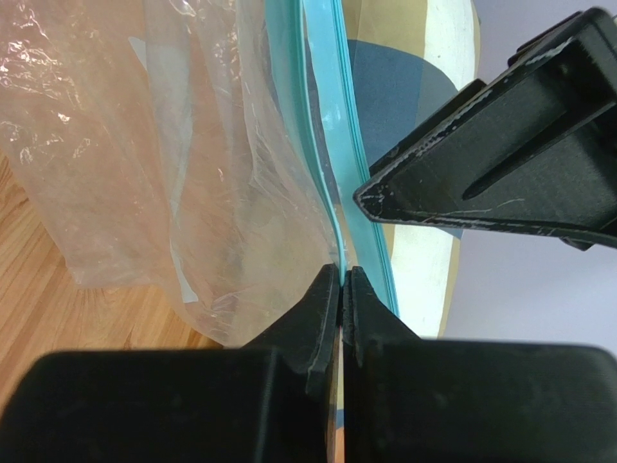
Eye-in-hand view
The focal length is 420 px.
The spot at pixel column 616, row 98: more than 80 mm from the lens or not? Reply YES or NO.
YES.

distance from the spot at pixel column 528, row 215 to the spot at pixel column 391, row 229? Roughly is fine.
281 mm.

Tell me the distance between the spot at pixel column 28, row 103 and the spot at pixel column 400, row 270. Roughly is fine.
332 mm.

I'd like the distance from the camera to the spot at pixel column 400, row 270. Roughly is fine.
420 mm.

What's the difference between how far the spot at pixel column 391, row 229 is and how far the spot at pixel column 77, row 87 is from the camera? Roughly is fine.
117 mm.

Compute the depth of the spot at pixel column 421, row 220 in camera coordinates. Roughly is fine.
134 mm.

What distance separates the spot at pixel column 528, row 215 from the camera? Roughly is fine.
129 mm.

